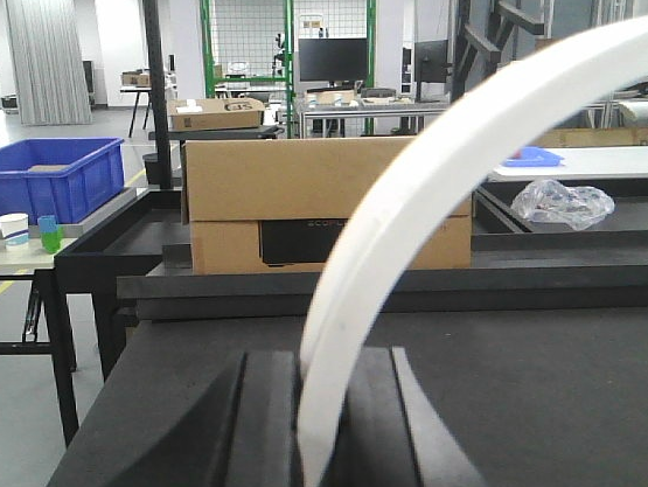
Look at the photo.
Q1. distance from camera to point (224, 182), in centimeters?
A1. about 93.3 cm

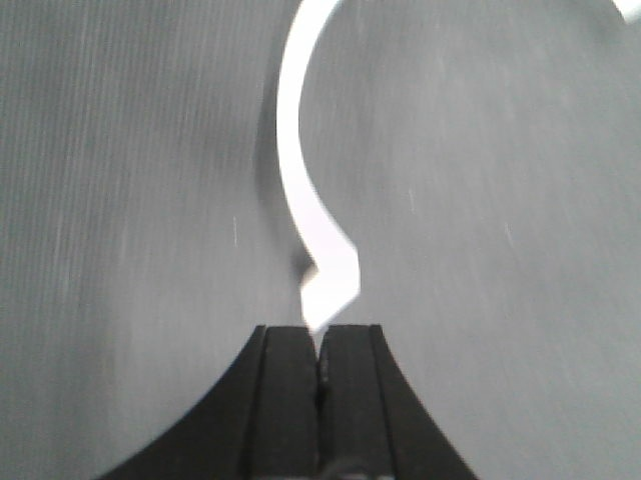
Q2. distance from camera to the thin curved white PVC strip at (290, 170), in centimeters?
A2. about 19.8 cm

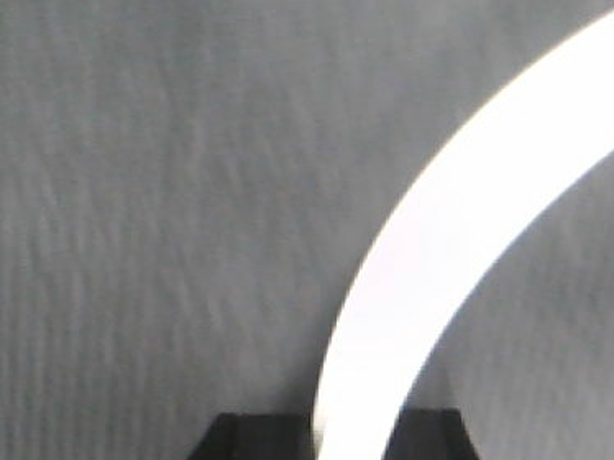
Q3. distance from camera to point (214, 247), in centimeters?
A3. about 11.0 cm

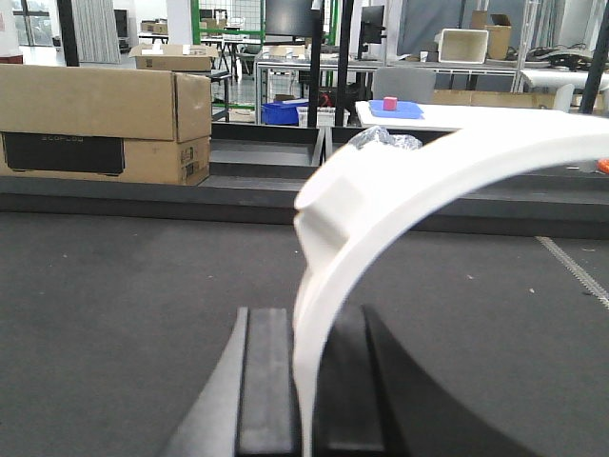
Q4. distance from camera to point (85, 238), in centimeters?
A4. about 88.3 cm

